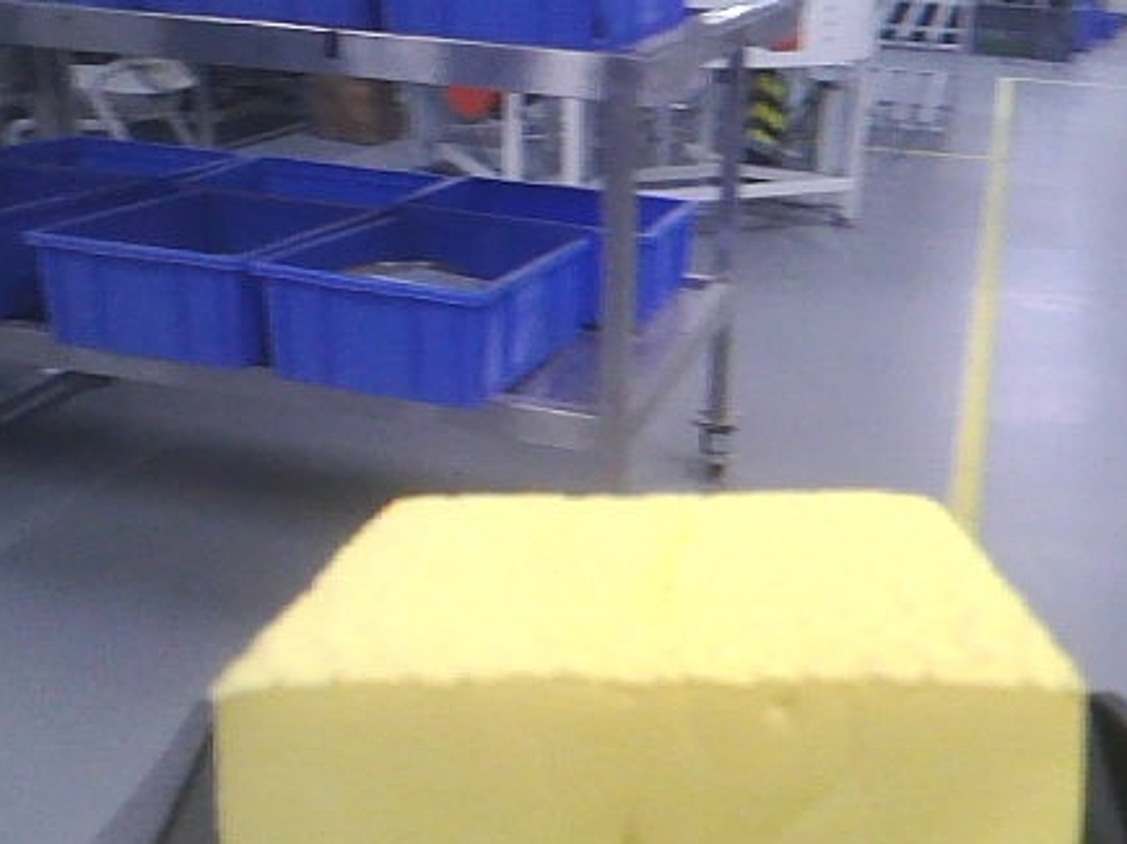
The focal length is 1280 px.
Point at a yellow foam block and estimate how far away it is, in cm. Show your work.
Pixel: (650, 790)
Edge pixels: (219, 795), (1084, 795)
Size in the image = 1084 - 219 = 865 px
Physical size ≈ 5.3 cm
Depth = focal length * physical size / size in the image = 1280 * 5.3 / 865 = 7.8 cm
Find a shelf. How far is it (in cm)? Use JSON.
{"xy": [619, 245], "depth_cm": 167.7}
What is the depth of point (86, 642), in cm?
190.6
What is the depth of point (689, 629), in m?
0.08
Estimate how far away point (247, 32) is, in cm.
167.3
